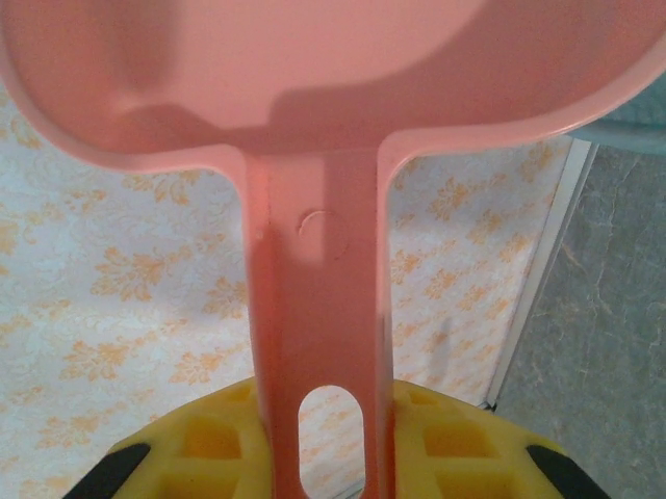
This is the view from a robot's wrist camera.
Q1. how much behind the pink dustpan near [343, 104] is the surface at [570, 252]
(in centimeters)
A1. 41.6

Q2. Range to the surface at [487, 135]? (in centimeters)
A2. 6.5

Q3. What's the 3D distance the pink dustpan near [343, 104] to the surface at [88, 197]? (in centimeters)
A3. 22.2

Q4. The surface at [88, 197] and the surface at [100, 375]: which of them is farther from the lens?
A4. surface at [100, 375]

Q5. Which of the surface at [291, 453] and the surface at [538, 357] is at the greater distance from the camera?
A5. surface at [538, 357]

